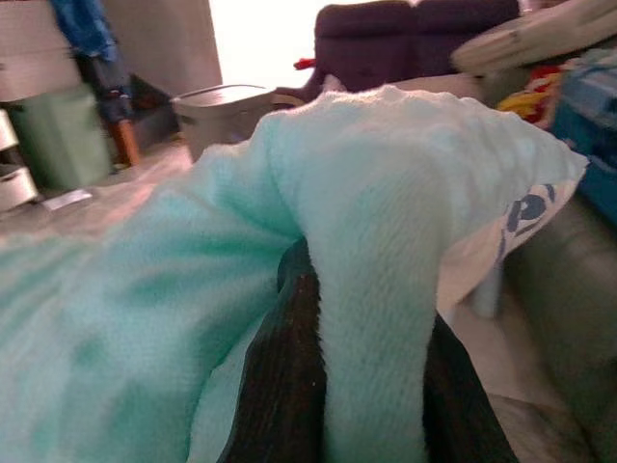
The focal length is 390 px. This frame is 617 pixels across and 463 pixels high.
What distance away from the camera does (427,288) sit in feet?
0.197

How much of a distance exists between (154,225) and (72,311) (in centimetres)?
2.9

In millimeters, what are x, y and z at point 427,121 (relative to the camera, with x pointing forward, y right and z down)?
(112, 34, -31)

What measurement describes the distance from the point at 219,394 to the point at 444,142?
0.264ft

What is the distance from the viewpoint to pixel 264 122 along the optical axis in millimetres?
116

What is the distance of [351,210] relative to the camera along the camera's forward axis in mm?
64

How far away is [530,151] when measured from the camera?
0.156 meters

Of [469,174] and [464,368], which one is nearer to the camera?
[464,368]

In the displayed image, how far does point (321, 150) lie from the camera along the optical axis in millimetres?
88

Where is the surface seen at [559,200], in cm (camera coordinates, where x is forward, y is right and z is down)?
(16.8, 10.9, -1.3)

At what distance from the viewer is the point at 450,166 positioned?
0.091 m

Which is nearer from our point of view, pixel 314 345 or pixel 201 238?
pixel 314 345

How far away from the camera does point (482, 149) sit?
0.400ft

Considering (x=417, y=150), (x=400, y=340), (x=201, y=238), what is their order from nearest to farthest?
(x=400, y=340)
(x=417, y=150)
(x=201, y=238)

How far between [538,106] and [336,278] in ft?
4.685

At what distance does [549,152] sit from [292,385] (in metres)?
0.166

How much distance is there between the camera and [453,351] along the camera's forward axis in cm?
6.2

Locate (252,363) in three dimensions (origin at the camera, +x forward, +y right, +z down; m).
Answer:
(0.061, -0.009, 0.021)

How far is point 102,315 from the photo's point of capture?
92 mm

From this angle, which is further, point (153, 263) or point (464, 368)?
point (153, 263)

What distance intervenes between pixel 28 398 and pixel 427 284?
97mm

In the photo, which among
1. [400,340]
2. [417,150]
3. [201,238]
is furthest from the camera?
[201,238]

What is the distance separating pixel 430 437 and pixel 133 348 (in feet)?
0.209
